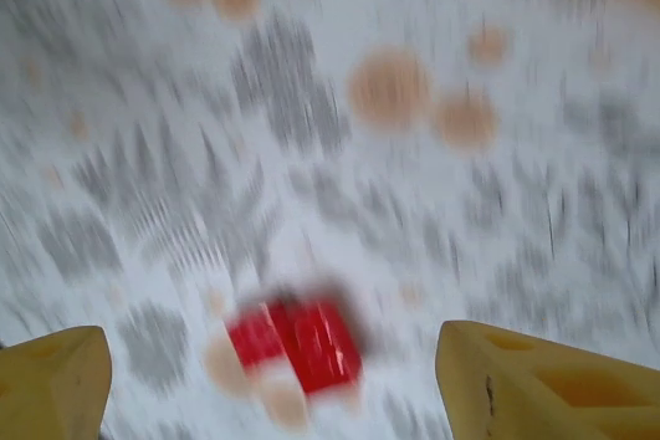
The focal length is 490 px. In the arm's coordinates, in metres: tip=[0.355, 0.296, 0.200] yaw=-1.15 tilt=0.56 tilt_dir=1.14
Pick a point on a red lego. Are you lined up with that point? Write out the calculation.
Red lego: at (306, 332)
Spot straight below the gripper: (397, 216)
Error right in the picture ≈ -0.047 m
Error up in the picture ≈ -0.063 m
Picture right, in the arm's axes = (cos(yaw), sin(yaw)) = (cos(-1.15), sin(-1.15)) = (0.408, -0.913)
Picture up, in the arm's axes = (-sin(yaw), cos(yaw)) = (0.913, 0.408)
Move = error right × picture right + error up × picture up = -0.047 × (0.408, -0.913) + (-0.063) × (0.913, 0.408) = (-0.077, 0.017) m
Target = tip + move = (0.355, 0.296) + (-0.077, 0.017) = (0.278, 0.313) m
Length of the move = √((-0.077)² + 0.017²) = 0.079 m
Lined up (within 0.02 m)? 0.079 ≥ 0.02, so no
